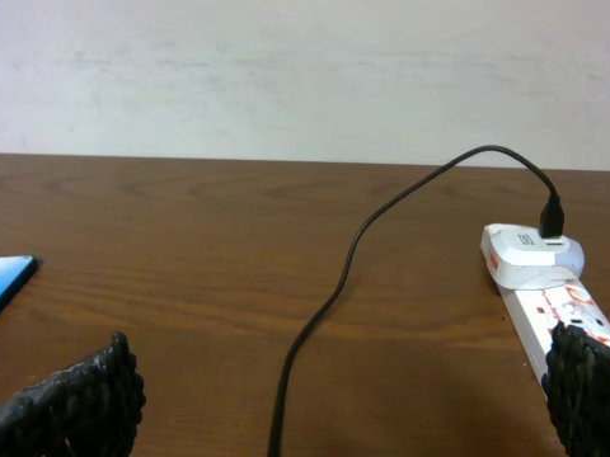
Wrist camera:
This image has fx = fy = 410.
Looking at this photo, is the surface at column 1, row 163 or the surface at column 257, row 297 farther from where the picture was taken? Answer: The surface at column 1, row 163.
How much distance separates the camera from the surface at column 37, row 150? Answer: 67.1 centimeters.
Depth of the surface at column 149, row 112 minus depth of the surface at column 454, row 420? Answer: 35.9 centimeters.
